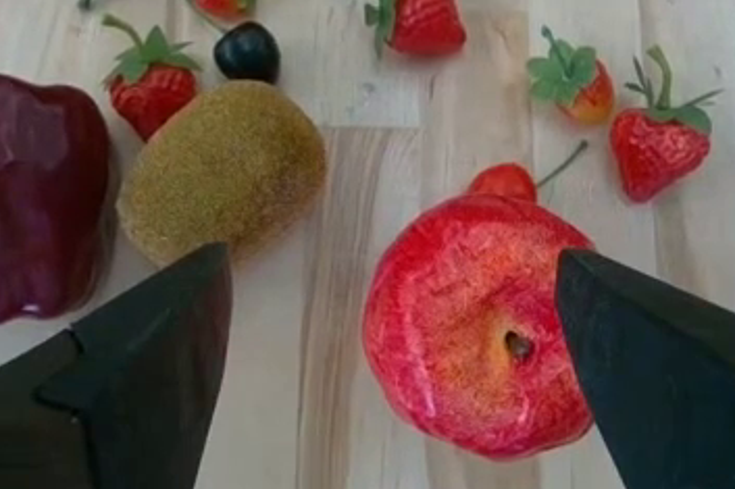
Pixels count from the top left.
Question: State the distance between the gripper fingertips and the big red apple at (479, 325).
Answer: around 8 cm

